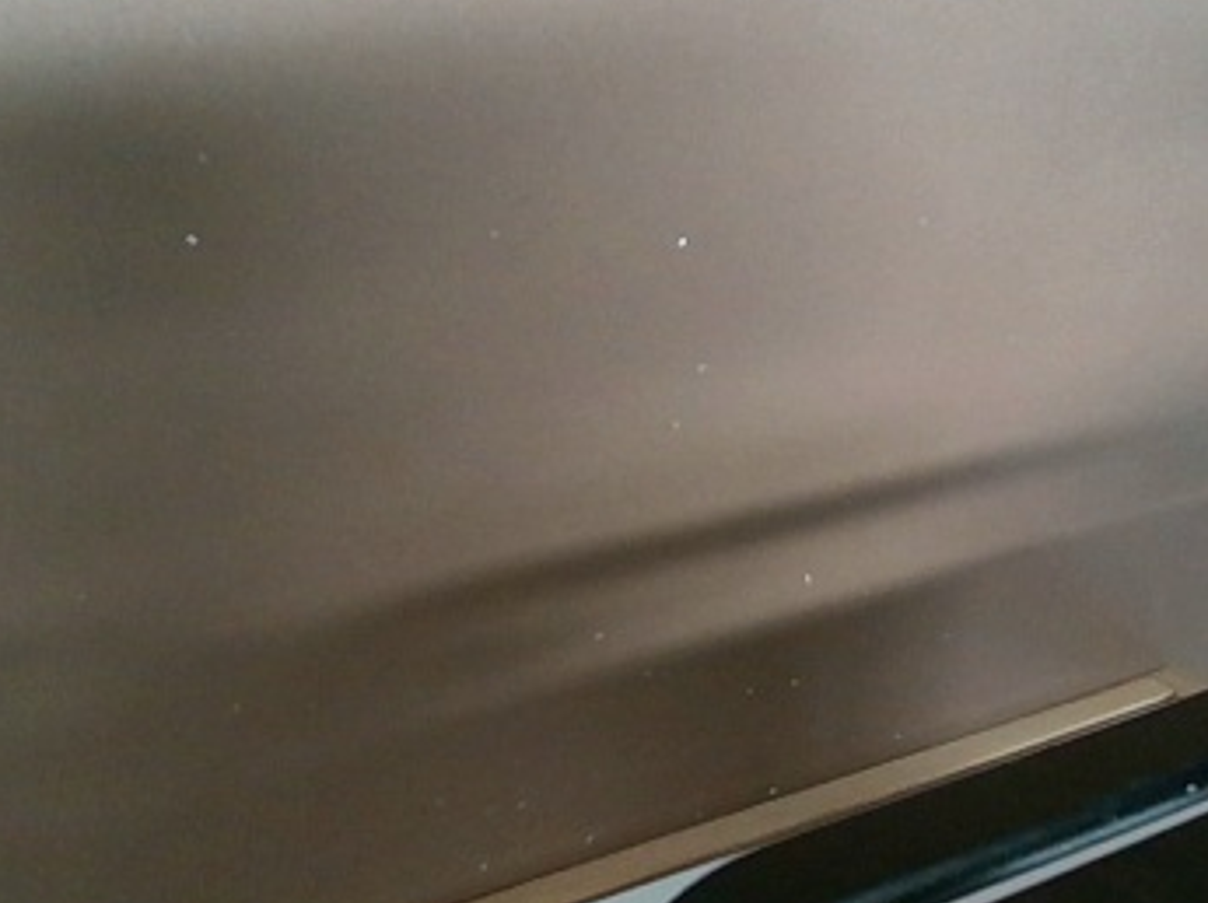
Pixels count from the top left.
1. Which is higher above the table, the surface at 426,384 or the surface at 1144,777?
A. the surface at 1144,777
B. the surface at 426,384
A. the surface at 1144,777
